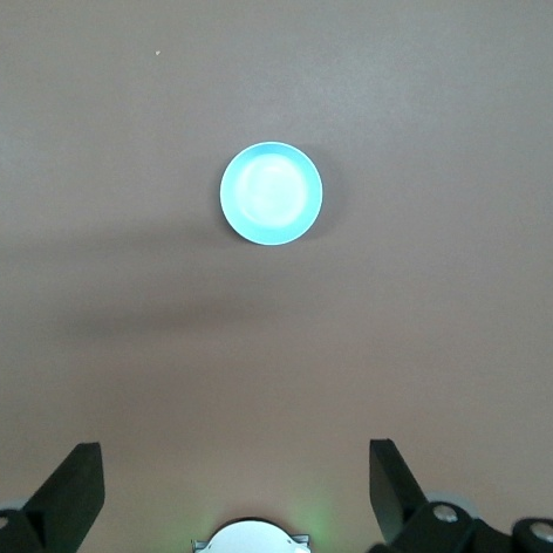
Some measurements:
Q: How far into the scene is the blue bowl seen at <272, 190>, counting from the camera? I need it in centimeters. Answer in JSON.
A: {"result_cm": 57.3}
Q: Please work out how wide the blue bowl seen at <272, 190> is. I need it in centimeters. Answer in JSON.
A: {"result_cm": 12.3}
